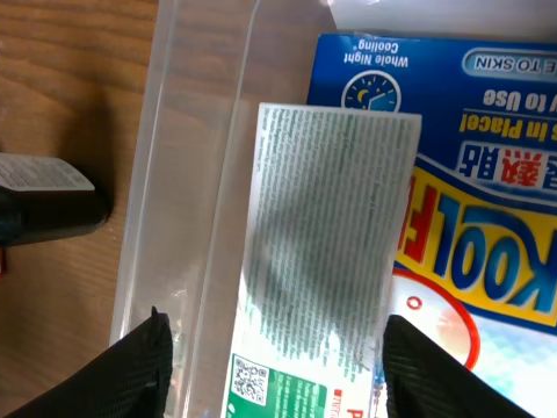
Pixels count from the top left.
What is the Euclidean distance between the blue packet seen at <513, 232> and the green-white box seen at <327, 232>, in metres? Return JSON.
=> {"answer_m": 0.061}
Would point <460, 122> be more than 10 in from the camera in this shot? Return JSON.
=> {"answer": false}
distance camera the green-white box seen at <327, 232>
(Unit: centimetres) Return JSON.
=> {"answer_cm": 11.1}
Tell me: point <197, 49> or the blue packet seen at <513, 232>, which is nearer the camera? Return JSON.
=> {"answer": "blue packet seen at <513, 232>"}
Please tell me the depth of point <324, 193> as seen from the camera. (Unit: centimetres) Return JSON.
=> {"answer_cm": 11.1}
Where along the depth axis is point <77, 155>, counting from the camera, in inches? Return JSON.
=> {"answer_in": 8.7}
